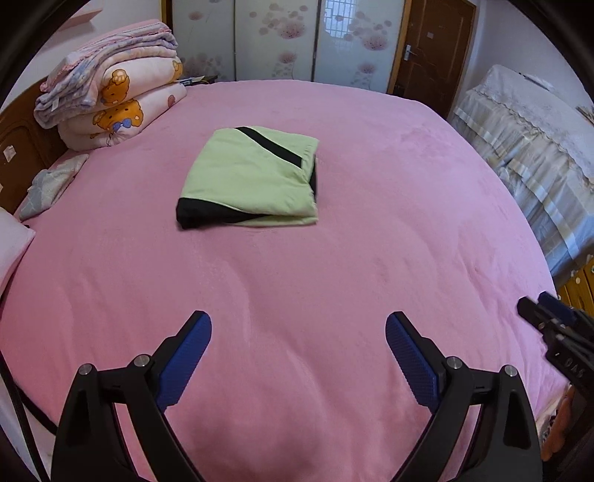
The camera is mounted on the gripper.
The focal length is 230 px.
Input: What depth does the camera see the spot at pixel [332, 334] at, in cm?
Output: 29.5 cm, roughly.
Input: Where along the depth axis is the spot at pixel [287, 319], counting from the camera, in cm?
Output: Roughly 30.6 cm from the viewpoint.
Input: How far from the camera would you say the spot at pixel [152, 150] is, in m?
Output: It's 0.564 m away.
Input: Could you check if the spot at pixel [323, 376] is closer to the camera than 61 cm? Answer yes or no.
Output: yes
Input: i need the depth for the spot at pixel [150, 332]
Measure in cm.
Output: Roughly 26.1 cm from the viewpoint.
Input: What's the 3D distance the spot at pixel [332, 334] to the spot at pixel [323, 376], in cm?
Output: Around 6.0 cm.
